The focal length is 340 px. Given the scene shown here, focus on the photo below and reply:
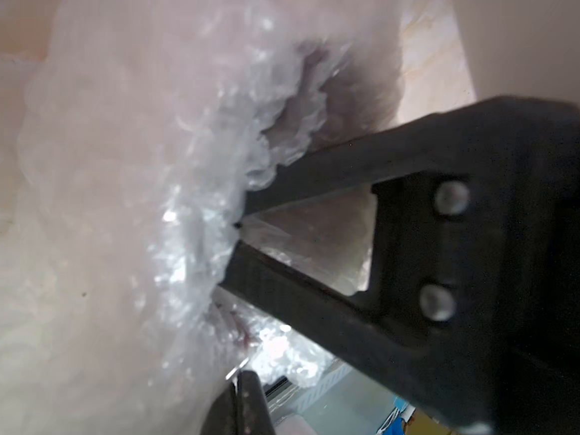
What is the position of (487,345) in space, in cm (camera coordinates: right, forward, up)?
(3.8, 7.5, -2.4)

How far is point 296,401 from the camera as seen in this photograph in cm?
37.8

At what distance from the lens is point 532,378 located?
0.246 ft

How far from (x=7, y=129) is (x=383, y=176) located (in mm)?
117

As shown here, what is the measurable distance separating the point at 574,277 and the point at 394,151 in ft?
0.13

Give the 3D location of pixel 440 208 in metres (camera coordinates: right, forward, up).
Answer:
(0.031, 0.080, 0.002)

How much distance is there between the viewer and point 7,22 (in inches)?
3.42

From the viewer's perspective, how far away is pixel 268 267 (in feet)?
0.28

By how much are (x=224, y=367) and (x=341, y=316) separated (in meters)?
0.03

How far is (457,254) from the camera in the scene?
75 mm

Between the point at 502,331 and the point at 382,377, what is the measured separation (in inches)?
0.98

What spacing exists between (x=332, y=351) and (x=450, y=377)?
24 mm

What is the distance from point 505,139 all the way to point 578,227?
2.0 centimetres

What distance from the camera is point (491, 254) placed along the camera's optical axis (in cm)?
7.3

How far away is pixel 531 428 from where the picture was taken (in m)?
0.07

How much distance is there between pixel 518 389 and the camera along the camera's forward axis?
7.7cm

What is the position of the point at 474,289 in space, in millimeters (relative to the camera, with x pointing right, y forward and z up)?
(35, 74, -13)

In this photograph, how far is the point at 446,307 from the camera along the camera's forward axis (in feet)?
0.25
